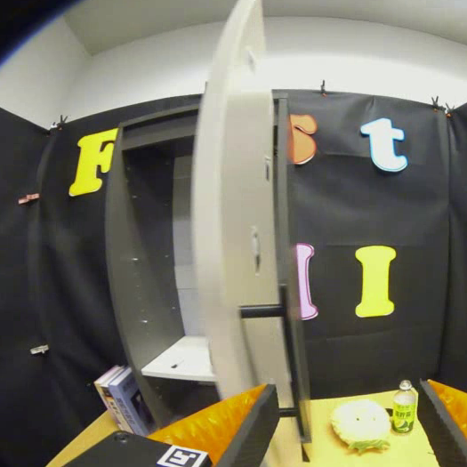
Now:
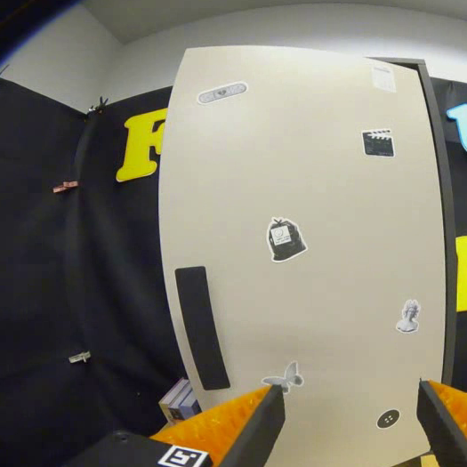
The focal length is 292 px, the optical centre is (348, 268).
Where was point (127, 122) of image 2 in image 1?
[80, 141]
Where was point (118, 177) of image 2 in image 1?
[71, 192]
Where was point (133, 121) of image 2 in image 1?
[86, 140]
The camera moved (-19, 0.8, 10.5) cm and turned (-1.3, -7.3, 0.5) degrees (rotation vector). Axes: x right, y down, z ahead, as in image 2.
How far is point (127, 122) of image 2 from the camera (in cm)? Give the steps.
In image 1: (80, 141)
Lens distortion: too large to triangulate
Depth by eye ~ 71.0 cm
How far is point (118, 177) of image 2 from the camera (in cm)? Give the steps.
In image 1: (71, 192)
Lens distortion: too large to triangulate
Depth by eye ~ 73.7 cm
